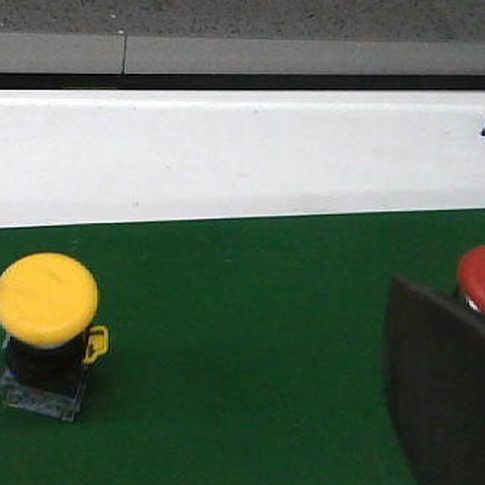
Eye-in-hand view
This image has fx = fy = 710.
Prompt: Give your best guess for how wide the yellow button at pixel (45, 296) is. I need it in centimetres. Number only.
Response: 3.7

